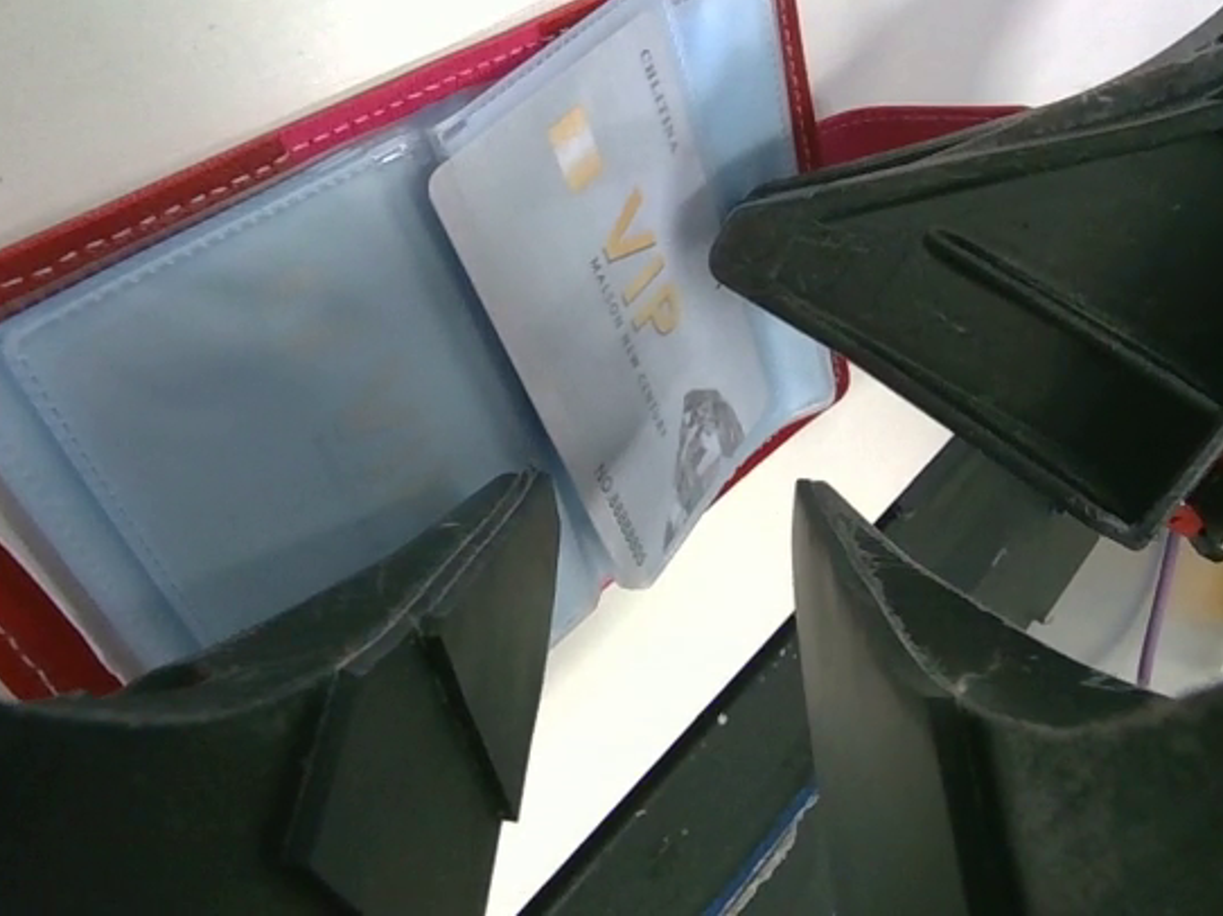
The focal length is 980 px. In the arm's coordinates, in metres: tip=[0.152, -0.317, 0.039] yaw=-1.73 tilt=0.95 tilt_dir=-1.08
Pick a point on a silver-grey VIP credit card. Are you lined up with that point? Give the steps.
Silver-grey VIP credit card: pixel (621, 307)
Spot straight below the gripper: (572, 450)
Offset right in the picture ~ 0.013 m
Offset up in the picture ~ 0.022 m
Picture right, in the arm's axes = (cos(yaw), sin(yaw)) = (cos(-1.73), sin(-1.73)) = (-0.159, -0.987)
Picture up, in the arm's axes = (-sin(yaw), cos(yaw)) = (0.987, -0.159)
Move = offset right * picture right + offset up * picture up = 0.013 * (-0.159, -0.987) + 0.022 * (0.987, -0.159) = (0.020, -0.016) m
Goal = tip + move = (0.152, -0.317) + (0.020, -0.016) = (0.172, -0.333) m
Distance to move = sqrt(0.020**2 + (-0.016)**2) = 0.026 m
Lined up (within 0.02 m)? 0.026 >= 0.02, so no
